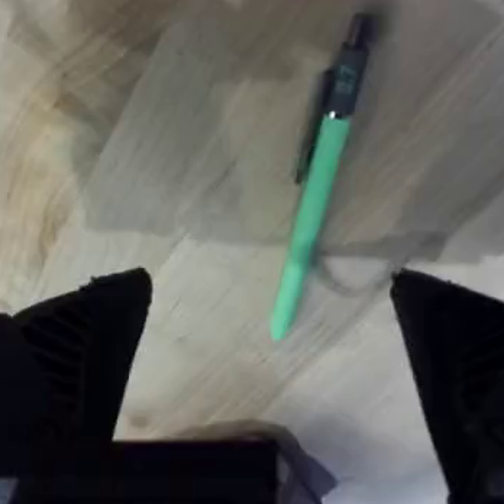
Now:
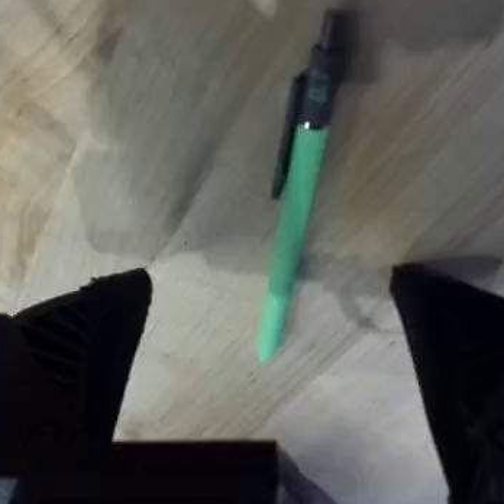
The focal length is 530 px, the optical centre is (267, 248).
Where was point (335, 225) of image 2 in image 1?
[349, 207]
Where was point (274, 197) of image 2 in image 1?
[296, 182]
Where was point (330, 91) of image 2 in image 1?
[355, 85]
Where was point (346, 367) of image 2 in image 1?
[352, 342]
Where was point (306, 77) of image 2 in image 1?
[334, 72]
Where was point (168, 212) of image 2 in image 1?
[192, 199]
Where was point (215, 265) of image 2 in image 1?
[234, 249]
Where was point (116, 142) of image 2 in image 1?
[149, 132]
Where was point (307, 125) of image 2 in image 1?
[333, 115]
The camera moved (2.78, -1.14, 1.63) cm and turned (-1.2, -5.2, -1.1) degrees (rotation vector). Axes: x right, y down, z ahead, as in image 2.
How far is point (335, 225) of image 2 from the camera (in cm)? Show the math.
Same point in image 1: (349, 207)
Lens distortion: small
Without the rotation = (349, 207) rotated by (1.2, 5.2, 1.1) degrees = (400, 197)
Parallax in x = 400 − 335 = 65 px
Pixels from centre = 400 − 267 = 133 px
Depth = (focal length × move right − pixels from centre × move ahead) / parallax = (530 × 2.78 − 133 × 1.63) / 65 = (1473.4 − 216.79) / 65 = 1256.61 / 65 = 19.3 cm
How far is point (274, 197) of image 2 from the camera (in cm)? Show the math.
Same point in image 1: (296, 182)
Lens distortion: small
Without the rotation = (296, 182) rotated by (1.2, 5.2, 1.1) degrees = (346, 171)
Parallax in x = 346 − 274 = 72 px
Pixels from centre = 346 − 267 = 79 px
Depth = (focal length × move right − pixels from centre × move ahead) / parallax = (530 × 2.78 − 79 × 1.63) / 72 = (1473.4 − 128.77) / 72 = 1344.63 / 72 = 18.7 cm
